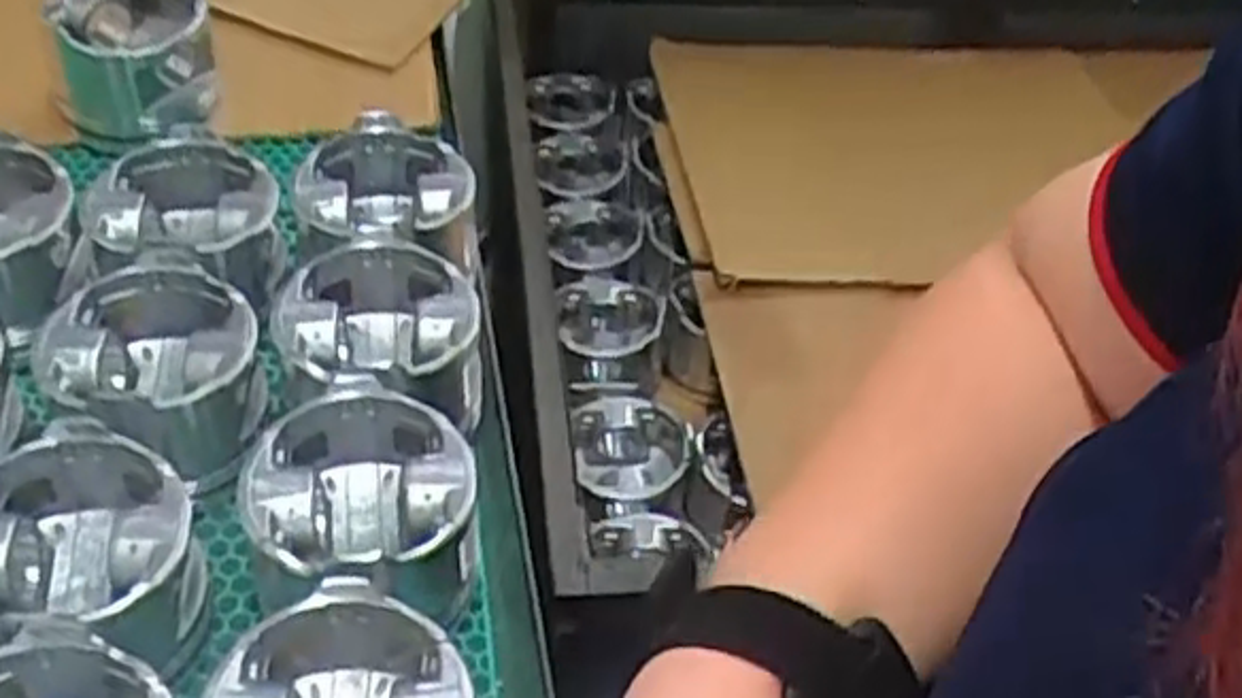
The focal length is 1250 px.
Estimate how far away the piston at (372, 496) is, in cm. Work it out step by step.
Endpoints: (237, 505), (476, 505)
Physical size ≈ 10.8 cm
Size in pixels = 476 − 237 = 239 px
Depth = focal length × physical size / size in pixels = 1250 × 10.8 / 239 = 56.5 cm
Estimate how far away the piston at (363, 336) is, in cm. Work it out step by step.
Endpoints: (269, 329), (481, 329)
Physical size ≈ 10.9 cm
Size in pixels = 481 − 269 = 212 px
Depth = focal length × physical size / size in pixels = 1250 × 10.9 / 212 = 64.3 cm
